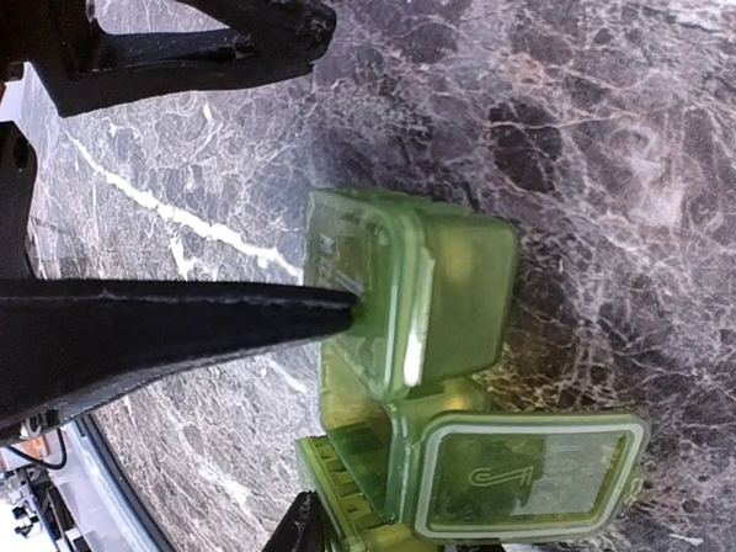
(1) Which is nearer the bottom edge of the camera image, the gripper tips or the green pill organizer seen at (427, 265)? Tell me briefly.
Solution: The gripper tips are closer to the bottom edge than the green pill organizer seen at (427, 265).
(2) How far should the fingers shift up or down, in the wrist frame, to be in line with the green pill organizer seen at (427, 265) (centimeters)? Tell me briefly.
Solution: A correction of 6.6 cm up.
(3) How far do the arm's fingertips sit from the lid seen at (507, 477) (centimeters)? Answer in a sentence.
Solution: It's 4.3 cm.
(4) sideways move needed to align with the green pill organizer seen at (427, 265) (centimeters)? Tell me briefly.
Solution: 0.6 cm right, more or less.
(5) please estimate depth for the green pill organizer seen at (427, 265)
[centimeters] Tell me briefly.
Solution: 5.8 cm.
